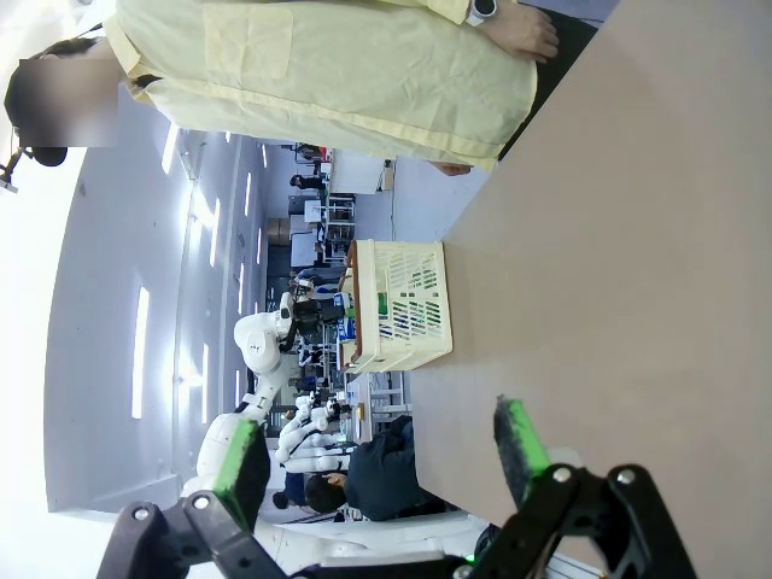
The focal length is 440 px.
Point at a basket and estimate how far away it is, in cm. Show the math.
Location: (398, 303)
Edges: (360, 306), (449, 307)
Span in pixels = √((449 − 360)² + (307 − 306)²) = 89 px
Real span ≈ 17.7 cm
Distance = focal length × real span ÷ span in pixels = 440 × 17.7 ÷ 89 = 87.5 cm
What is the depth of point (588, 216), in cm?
42.5
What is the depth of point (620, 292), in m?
0.37
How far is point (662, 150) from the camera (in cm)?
30.2
